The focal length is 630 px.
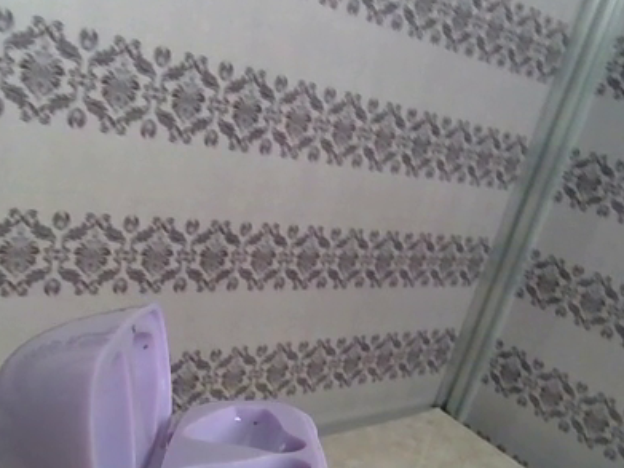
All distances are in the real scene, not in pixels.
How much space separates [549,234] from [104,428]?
33.64 inches

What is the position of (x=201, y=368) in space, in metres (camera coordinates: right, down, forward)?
(-0.109, 0.133, 0.610)

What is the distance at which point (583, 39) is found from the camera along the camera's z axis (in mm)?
811

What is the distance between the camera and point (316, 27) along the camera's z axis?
0.566 meters

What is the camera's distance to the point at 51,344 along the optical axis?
0.064m

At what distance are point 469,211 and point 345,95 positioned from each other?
279 mm

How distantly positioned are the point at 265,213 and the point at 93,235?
17.2 cm

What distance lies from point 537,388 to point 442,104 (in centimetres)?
40.0

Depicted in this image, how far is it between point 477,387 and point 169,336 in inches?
20.20

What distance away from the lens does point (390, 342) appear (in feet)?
2.638

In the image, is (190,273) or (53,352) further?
(190,273)

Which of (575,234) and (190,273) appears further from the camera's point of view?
(575,234)

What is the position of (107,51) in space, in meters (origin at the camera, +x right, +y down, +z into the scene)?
(-0.148, -0.132, 0.450)

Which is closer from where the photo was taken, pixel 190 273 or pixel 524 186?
pixel 190 273

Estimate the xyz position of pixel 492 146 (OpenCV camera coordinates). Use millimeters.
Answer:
(215, -104, 795)

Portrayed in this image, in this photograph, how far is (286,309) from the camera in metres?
0.662

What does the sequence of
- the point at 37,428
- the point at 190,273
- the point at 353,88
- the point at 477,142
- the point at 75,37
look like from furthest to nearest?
1. the point at 477,142
2. the point at 353,88
3. the point at 190,273
4. the point at 75,37
5. the point at 37,428

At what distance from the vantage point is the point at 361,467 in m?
0.675

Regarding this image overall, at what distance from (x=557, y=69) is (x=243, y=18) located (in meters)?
0.473

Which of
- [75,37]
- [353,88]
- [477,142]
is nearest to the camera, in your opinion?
[75,37]

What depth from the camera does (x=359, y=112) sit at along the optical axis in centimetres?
63.4

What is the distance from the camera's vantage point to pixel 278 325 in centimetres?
66.2

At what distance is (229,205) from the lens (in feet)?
1.861
